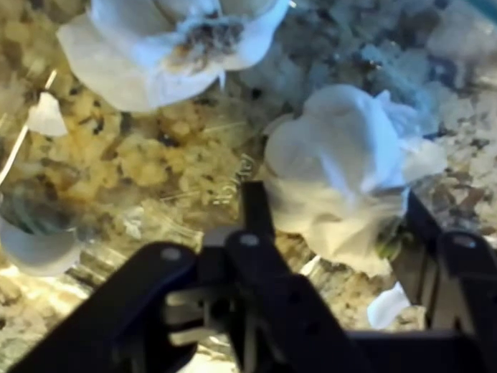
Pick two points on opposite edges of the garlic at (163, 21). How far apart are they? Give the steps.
Actual size: about 6.1 cm
Edges: (57, 34), (287, 8)
Apparent size = sqrt((287 - 57)^2 + (34 - 8)^2) = 231 px
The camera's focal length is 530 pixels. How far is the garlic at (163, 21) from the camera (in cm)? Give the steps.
Depth = focal length * actual size / apparent size = 530 * 6.1 / 231 = 14.0 cm
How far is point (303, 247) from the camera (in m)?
0.194
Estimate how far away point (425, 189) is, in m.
0.189
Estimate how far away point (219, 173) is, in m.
0.184
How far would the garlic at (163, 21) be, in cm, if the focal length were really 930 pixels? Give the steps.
Depth = focal length * actual size / apparent size = 930 * 6.1 / 231 = 24.6 cm
